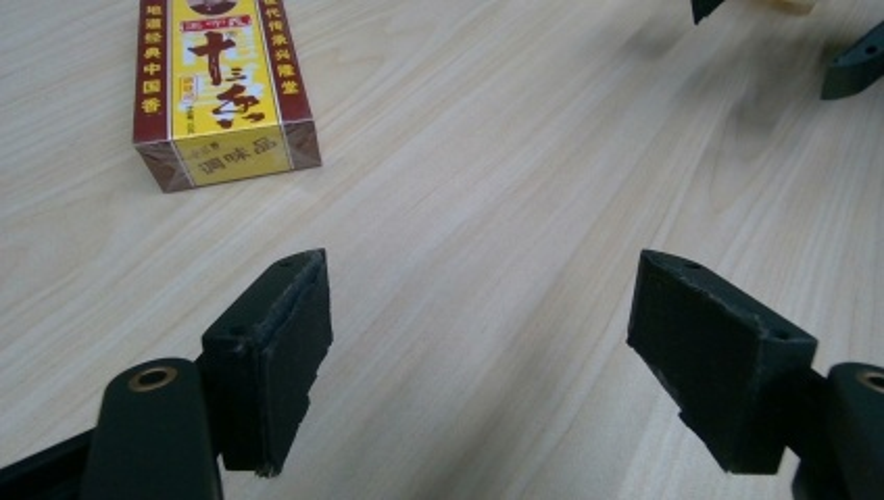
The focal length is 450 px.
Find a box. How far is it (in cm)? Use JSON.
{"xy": [222, 88], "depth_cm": 16.6}
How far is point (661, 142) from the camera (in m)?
0.207
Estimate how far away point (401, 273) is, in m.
0.157
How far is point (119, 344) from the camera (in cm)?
13.5
